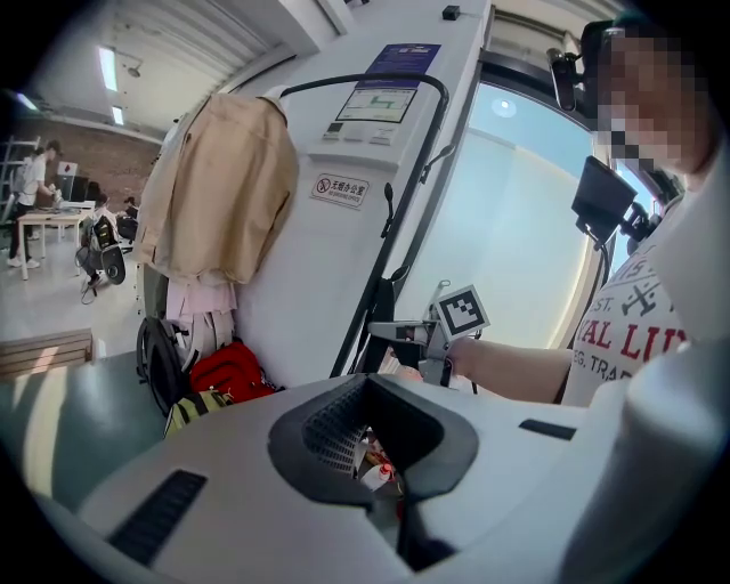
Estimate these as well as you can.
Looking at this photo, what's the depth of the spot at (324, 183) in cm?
65.3 centimeters
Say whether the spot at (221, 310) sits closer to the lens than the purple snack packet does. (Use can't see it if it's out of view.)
can't see it
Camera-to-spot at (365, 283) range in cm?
60.6 centimeters
